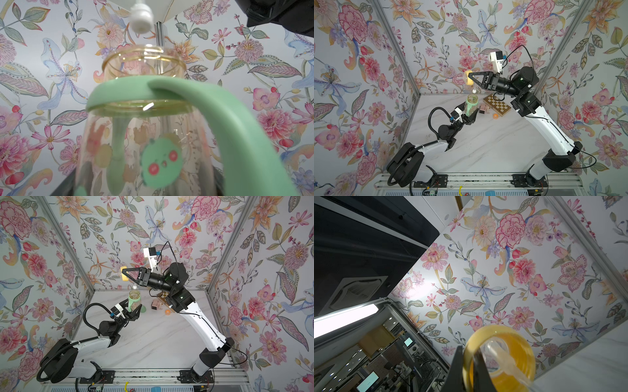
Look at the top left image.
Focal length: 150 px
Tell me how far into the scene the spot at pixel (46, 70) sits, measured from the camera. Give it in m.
Somewhere near 0.479 m.

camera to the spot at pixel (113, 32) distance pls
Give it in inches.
Its depth is about 27.6 in.

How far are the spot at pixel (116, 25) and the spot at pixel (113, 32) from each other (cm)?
They're about 4.9 cm apart.

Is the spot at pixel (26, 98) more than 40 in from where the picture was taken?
no

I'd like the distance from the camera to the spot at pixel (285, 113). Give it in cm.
Estimated at 57.2 cm.

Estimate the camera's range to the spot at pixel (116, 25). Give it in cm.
Looks like 72.0 cm.

